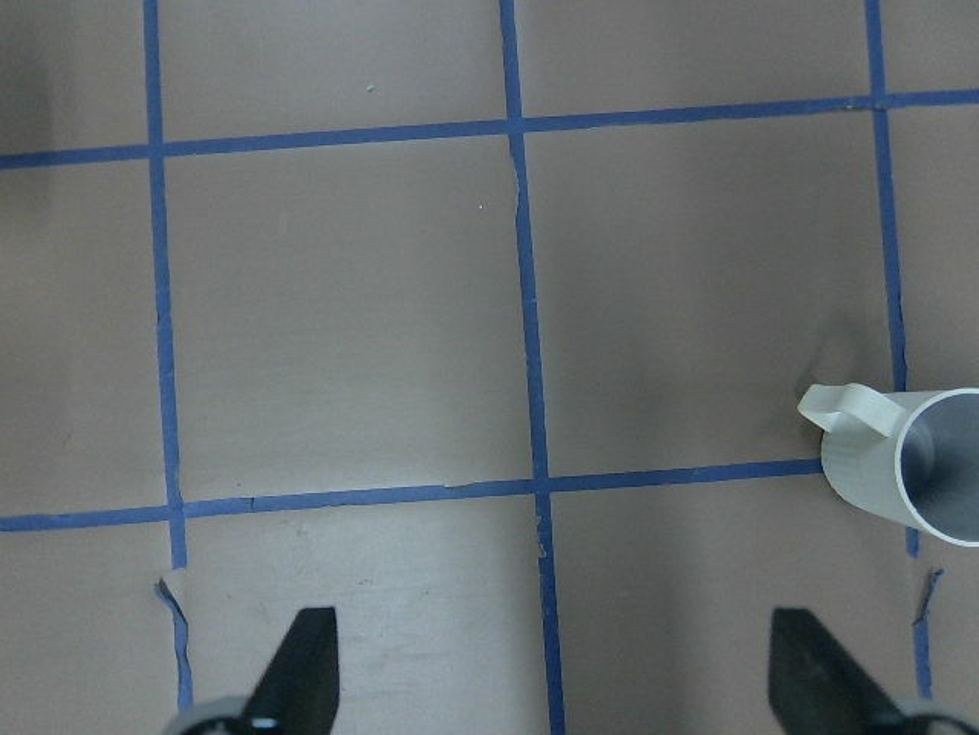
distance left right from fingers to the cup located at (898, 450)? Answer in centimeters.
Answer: Maybe 19.8 centimeters to the right.
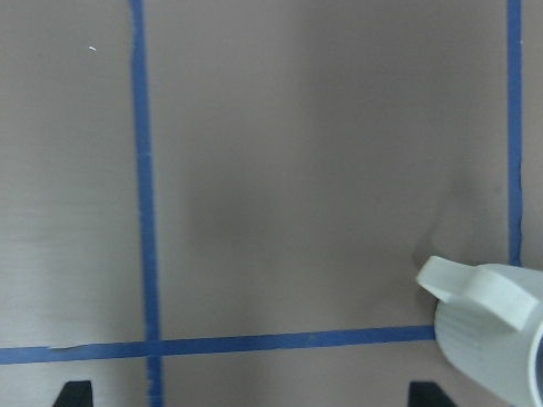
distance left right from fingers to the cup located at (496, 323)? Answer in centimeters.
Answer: Maybe 14.0 centimeters to the right.
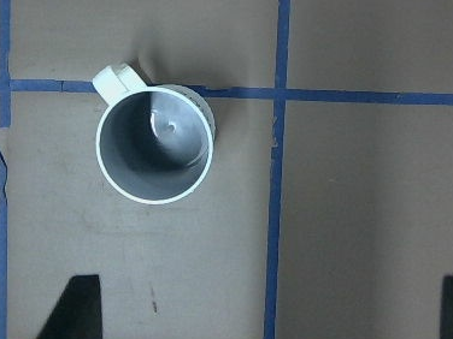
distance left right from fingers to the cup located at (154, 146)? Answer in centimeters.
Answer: Maybe 7.5 centimeters to the left.
